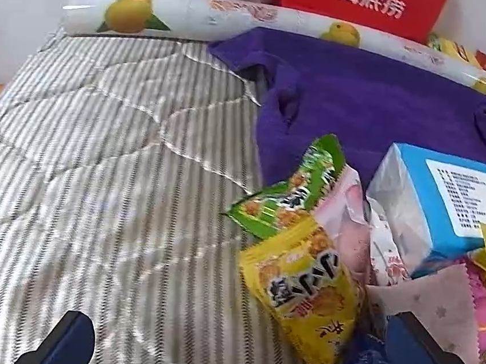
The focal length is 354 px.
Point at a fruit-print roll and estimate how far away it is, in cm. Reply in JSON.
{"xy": [247, 17], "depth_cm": 35.2}
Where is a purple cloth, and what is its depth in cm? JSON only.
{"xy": [361, 103], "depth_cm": 35.8}
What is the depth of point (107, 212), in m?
0.221
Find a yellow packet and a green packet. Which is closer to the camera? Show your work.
Yellow packet: at (304, 292), depth ≈ 16.9 cm
Green packet: at (292, 189), depth ≈ 20.5 cm
Compare the depths: 16.9 < 20.5
Answer: yellow packet
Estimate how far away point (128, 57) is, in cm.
34.1
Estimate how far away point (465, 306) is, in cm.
13.7
